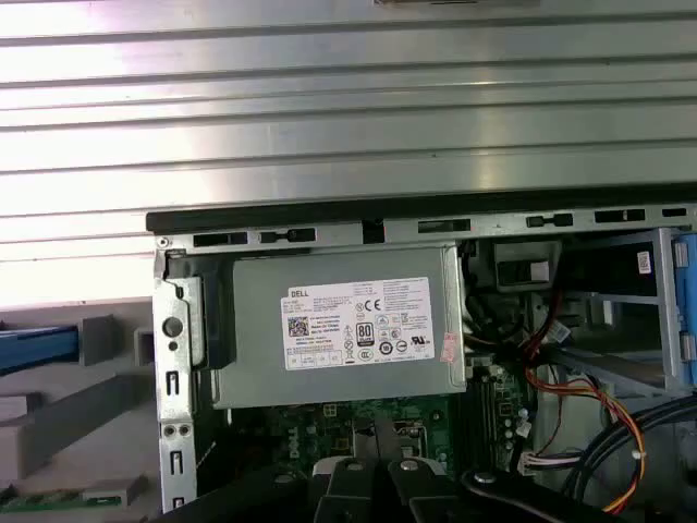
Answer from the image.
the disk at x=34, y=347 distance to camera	289 mm
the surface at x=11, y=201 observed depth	379 mm
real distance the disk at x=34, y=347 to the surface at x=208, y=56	278 mm
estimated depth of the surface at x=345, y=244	214 mm
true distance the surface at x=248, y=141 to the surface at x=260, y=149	13 mm
